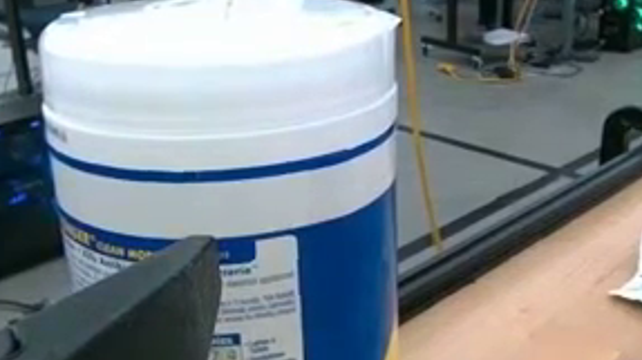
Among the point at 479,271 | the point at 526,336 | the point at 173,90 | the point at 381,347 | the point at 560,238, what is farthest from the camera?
the point at 560,238

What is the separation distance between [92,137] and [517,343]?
297mm

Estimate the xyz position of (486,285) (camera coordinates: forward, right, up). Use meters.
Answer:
(0.472, 0.109, -0.069)

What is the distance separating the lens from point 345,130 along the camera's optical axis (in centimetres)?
19.3

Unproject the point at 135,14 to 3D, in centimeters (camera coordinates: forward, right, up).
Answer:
(22.2, -5.5, 5.0)

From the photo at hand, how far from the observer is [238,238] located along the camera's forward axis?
0.627ft

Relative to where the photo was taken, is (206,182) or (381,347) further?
(381,347)

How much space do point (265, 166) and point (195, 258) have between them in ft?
0.277

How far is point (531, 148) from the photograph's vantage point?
119.69 inches

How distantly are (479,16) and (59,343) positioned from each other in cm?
492.1

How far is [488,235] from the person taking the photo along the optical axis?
50.3 cm

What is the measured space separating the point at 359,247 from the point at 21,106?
7.595ft

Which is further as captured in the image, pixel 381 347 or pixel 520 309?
pixel 520 309

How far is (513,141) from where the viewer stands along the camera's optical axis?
3144mm

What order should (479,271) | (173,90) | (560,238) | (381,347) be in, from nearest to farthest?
1. (173,90)
2. (381,347)
3. (479,271)
4. (560,238)

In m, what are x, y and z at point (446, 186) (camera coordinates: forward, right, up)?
(2.727, 0.479, -0.025)

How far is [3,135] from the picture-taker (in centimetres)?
216.0

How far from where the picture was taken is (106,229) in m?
0.196

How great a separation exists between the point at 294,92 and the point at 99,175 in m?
0.055

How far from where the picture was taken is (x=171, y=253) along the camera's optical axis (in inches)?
4.03

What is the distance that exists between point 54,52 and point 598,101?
148.42 inches

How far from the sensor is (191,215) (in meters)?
0.188

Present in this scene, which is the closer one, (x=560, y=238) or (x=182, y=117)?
(x=182, y=117)
